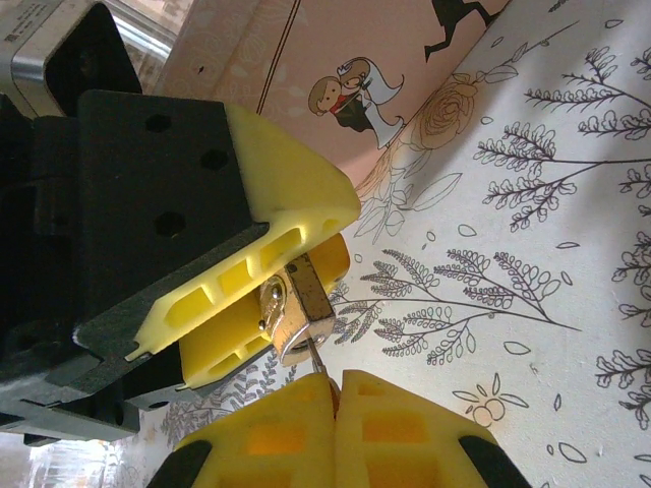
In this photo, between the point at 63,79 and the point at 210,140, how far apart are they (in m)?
0.07

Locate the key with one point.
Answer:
(317, 362)

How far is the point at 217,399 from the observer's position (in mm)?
212

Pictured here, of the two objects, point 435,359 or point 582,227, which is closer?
point 582,227

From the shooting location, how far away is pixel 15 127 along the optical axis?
0.09m

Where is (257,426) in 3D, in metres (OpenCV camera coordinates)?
(-0.013, 0.032, 0.070)

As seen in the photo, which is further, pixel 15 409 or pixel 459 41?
pixel 459 41

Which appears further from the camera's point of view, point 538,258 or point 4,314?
point 538,258

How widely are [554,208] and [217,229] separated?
82 millimetres

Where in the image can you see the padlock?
[300,310]

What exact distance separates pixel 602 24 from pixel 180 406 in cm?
27.1

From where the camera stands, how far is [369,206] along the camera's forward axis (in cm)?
15.9

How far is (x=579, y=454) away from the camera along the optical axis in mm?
79

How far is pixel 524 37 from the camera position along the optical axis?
0.12 m

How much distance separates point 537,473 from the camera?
0.08 metres

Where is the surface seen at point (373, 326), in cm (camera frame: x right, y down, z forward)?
(1.6, 2.8, 13.6)

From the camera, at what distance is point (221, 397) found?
20.9cm

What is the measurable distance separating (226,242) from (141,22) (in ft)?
2.49

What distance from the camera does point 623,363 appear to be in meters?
0.08
